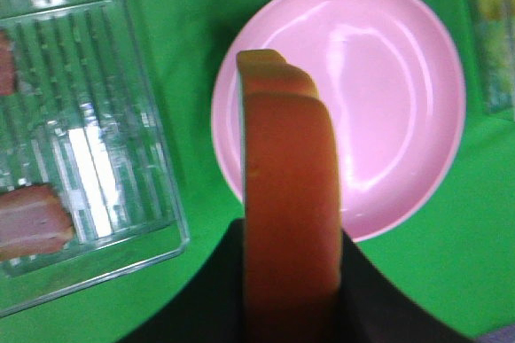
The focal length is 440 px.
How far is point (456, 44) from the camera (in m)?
0.395
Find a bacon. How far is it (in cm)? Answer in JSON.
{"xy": [36, 225], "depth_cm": 30.6}
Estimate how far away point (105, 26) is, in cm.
31.0
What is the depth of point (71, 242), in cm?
31.7
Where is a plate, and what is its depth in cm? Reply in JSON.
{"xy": [378, 56], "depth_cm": 36.6}
